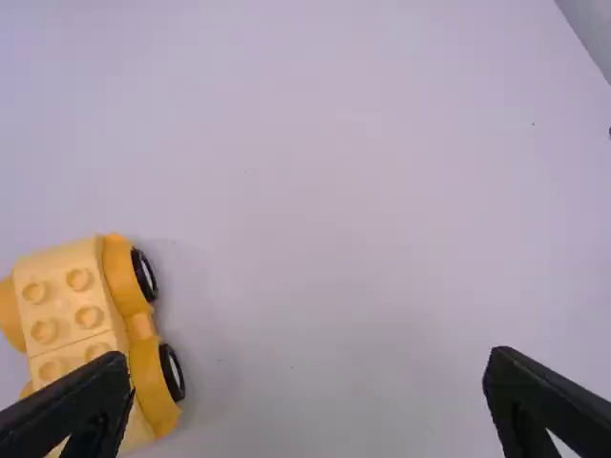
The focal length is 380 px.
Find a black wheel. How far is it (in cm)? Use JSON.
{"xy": [170, 366], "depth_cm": 16.2}
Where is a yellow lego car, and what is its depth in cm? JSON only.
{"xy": [77, 298], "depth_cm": 15.1}
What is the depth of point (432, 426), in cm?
19.7
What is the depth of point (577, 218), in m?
0.250
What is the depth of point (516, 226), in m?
0.241
